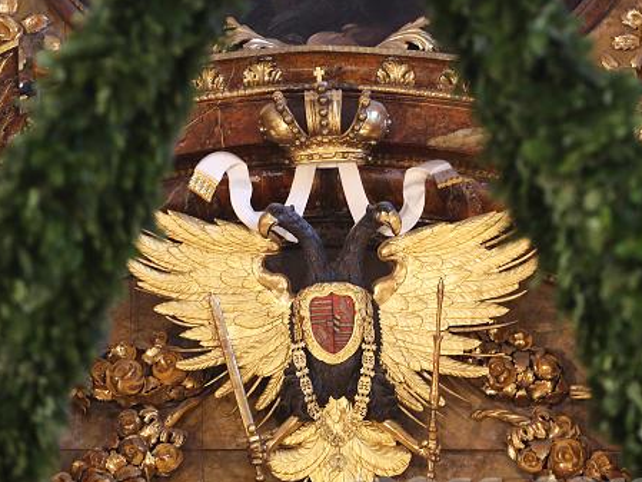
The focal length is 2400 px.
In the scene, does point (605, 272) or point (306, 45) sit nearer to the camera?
point (605, 272)

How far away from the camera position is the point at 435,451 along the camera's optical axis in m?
11.9

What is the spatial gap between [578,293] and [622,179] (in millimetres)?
456

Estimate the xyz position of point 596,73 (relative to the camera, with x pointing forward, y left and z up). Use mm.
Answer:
(7557, -867, 526)

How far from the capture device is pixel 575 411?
12.1 meters

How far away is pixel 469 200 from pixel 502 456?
1.34 meters

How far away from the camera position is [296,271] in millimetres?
12353

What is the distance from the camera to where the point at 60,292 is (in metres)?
7.64

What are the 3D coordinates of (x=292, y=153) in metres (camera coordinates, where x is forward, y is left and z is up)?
(12.50, 0.15, 0.45)

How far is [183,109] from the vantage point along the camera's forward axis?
308 inches

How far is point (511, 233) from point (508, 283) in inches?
10.8

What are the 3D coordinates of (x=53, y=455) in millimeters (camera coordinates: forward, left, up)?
(7860, 874, -701)

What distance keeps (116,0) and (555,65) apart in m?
1.40

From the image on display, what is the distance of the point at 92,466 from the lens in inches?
469

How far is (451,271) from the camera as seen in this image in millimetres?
12141

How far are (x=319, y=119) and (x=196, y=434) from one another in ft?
5.73

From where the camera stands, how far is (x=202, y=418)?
12.1 metres

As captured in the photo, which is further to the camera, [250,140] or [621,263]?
[250,140]

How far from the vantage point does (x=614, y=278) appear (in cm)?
746

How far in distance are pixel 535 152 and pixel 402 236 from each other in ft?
15.2
